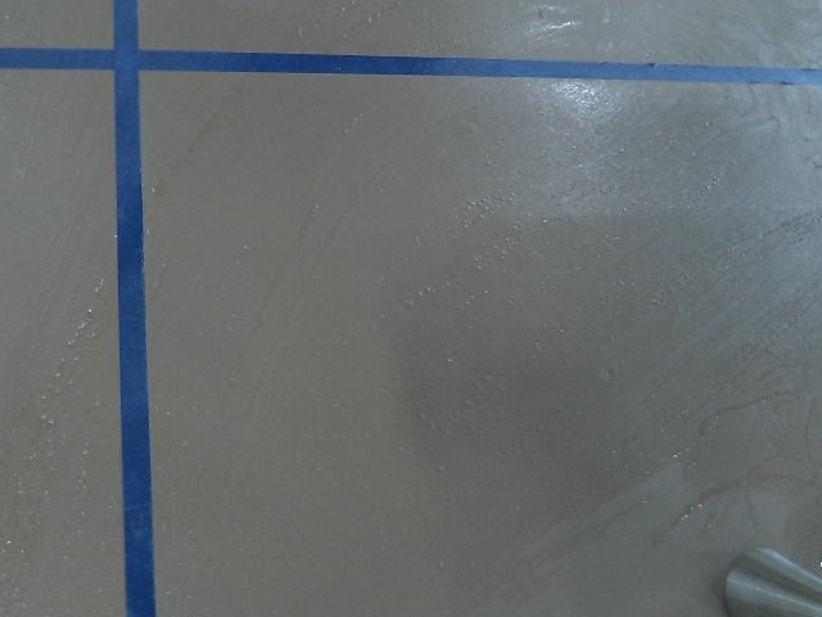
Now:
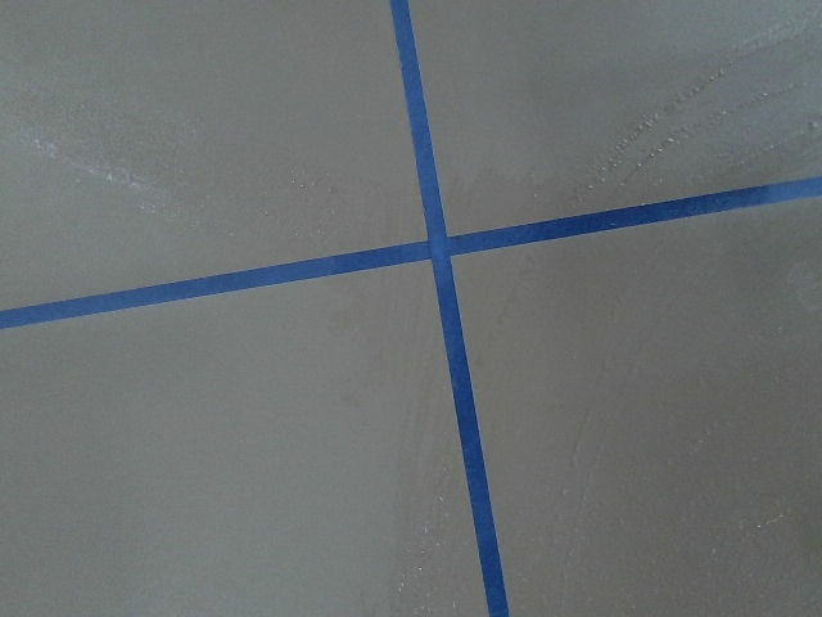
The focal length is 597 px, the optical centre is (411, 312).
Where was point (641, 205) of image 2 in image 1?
[367, 55]
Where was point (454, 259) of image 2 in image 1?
[142, 74]
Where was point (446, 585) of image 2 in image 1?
[67, 467]
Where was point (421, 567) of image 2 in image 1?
[35, 442]
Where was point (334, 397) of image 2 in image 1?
out of view
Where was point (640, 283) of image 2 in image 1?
[359, 132]
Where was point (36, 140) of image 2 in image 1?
out of view
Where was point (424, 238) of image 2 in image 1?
[109, 46]
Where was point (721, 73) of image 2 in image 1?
out of view
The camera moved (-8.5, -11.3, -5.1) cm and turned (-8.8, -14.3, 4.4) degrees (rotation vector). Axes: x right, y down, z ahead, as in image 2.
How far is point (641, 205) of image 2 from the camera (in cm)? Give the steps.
Match in image 1: (367, 55)
Lens distortion: small
Without the rotation = (367, 55) rotated by (8.8, 14.3, -4.4) degrees = (495, -67)
Disparity in y = -67 − 205 = -272 px
Pixels from centre = -67 − 312 = -379 px
Depth = (focal length × move down − pixels from centre × move ahead) ÷ disparity = (597 × (-11.3) − (-379) × (-5.1)) ÷ (-272) = (-6746.1 − 1932.9) ÷ (-272) = -8679 ÷ (-272) = 31.9 cm
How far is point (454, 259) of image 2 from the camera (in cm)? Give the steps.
Match in image 1: (142, 74)
Lens distortion: small
Without the rotation = (142, 74) rotated by (8.8, 14.3, -4.4) degrees = (274, 1)
Disparity in y = 1 − 259 = -258 px
Pixels from centre = 1 − 312 = -311 px
Depth = (focal length × move down − pixels from centre × move ahead) ÷ disparity = (597 × (-11.3) − (-311) × (-5.1)) ÷ (-258) = (-6746.1 − 1586.1) ÷ (-258) = -8332.2 ÷ (-258) = 32.3 cm
